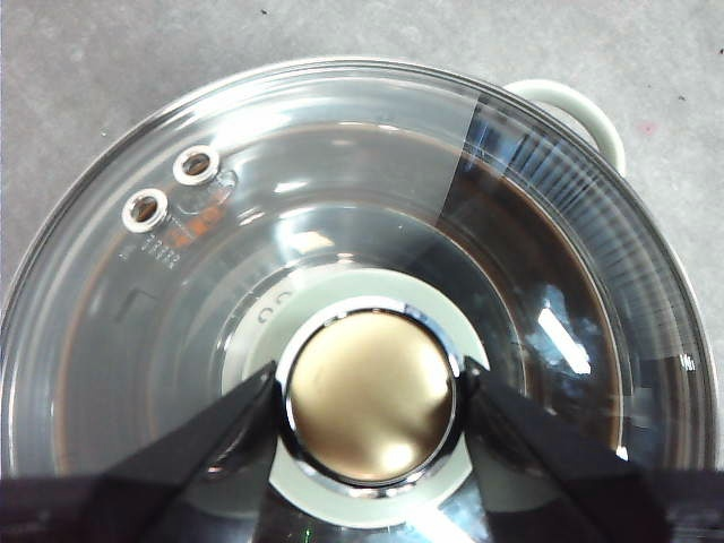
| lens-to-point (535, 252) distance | 186 millimeters |
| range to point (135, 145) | 165 millimeters |
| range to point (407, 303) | 116 millimeters |
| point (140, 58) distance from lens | 338 millimeters |
